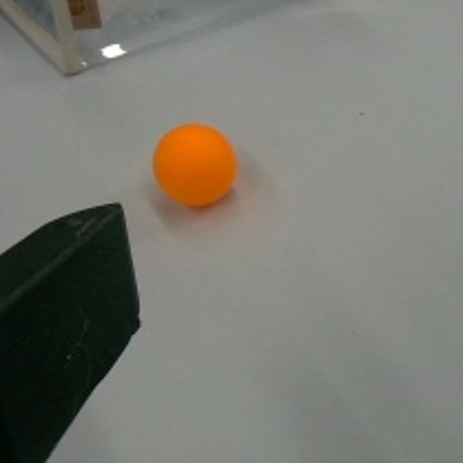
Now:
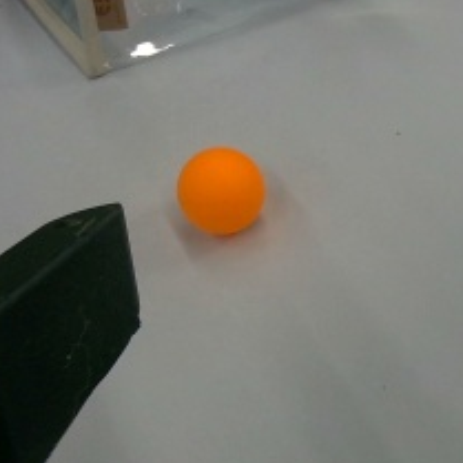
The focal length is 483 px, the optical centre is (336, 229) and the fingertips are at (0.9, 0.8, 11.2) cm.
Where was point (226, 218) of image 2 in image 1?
[200, 190]
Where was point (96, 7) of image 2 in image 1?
[70, 7]
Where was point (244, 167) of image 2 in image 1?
[216, 142]
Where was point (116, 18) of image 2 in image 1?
[90, 17]
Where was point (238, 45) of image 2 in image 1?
[208, 41]
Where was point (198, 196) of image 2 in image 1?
[173, 170]
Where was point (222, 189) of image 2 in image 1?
[196, 162]
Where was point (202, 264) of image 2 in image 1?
[180, 235]
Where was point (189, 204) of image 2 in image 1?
[165, 179]
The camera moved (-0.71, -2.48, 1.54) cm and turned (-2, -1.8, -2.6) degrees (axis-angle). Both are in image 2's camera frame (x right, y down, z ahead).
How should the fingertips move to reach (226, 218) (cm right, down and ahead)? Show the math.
In image 1: (200, 190)
Lens distortion: small
Corrected for the turn = (200, 190) rotated by (2, 1.8, 2.6) degrees = (218, 168)
Disparity in y = 168 - 218 = -50 px
Pixels from centre = 168 - 229 = -61 px
Depth = (focal length * move down - pixels from centre * move ahead) / disparity = (483 * (-2.48) - (-61) * 1.54) / (-50) = (-1197.84 - (-93.94)) / (-50) = -1103.9 / (-50) = 22.1 cm
Right of the camera = (x - centre x) * depth / focal length = (226 - 336) * 22.1 / 483 = -5.0 cm
Down from the camera = (y - centre y) * depth / focal length = (218 - 229) * 22.1 / 483 = -0.5 cm
Offset = (right, down, depth) - fingertips = (-5.0, -0.5, 22.1) - (0.9, 0.8, 11.2) = (-5.9, -1.3, 10.9) cm
Between the fingers? no
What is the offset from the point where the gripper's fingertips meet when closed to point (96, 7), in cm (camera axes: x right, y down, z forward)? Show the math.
In image 1: (70, 7)
Lens distortion: small
Corrected for the turn = (70, 7) rotated by (2, 1.8, 2.6) degrees = (96, -22)
Disparity in y = -22 - 7 = -29 px
Pixels from centre = -22 - 229 = -251 px
Depth = (focal length * move down - pixels from centre * move ahead) / disparity = (483 * (-2.48) - (-251) * 1.54) / (-29) = (-1197.84 - (-386.54)) / (-29) = -811.3 / (-29) = 28.0 cm
Right of the camera: about -14.1 cm
Down from the camera: about -13.0 cm
Offset = (right, down, depth) - fingertips = (-14.1, -13.0, 28.0) - (0.9, 0.8, 11.2) = (-15.0, -13.8, 16.8) cm
Between the fingers? no
